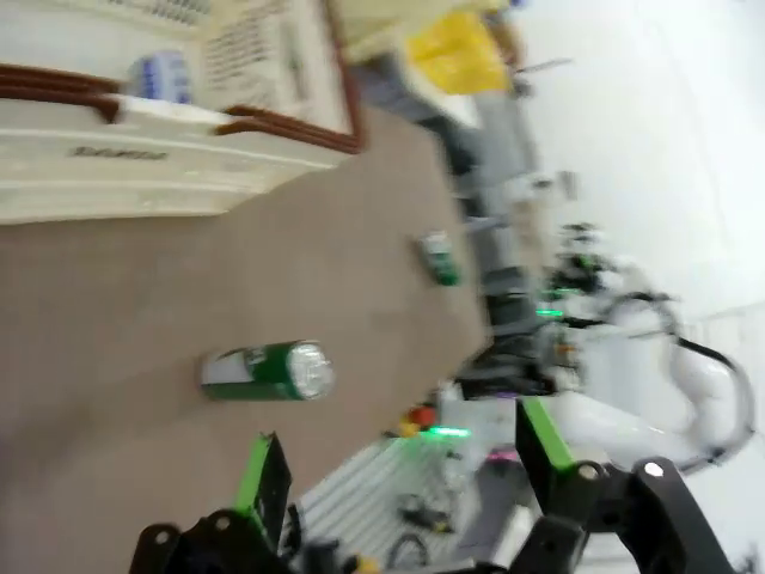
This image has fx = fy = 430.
[INFO] the can located at (280,371) width across: 1.9 in
[INFO] sensor-to-can located at (280,371) distance: 14.0 in
[INFO] d(the can located at (280,371), the basket located at (269,118)): 8.0 in
